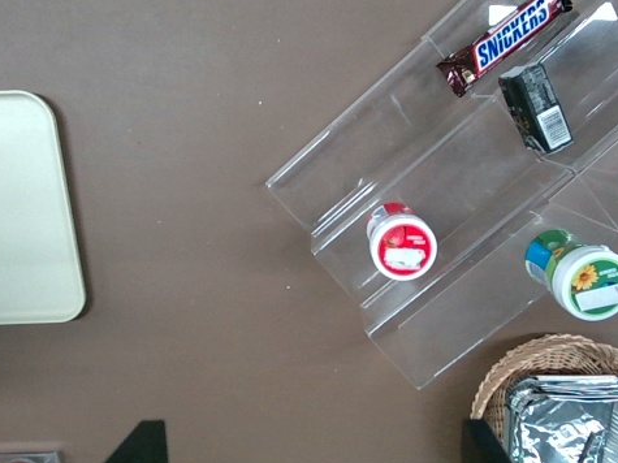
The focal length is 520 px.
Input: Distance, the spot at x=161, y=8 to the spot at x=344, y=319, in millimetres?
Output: 384 millimetres
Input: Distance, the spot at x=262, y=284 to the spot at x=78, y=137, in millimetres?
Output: 250 millimetres
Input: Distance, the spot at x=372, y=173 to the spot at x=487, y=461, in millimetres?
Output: 470 millimetres
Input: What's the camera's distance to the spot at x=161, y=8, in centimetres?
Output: 54 centimetres
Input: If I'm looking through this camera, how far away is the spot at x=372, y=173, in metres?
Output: 0.57 metres
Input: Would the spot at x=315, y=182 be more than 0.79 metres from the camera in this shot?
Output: No
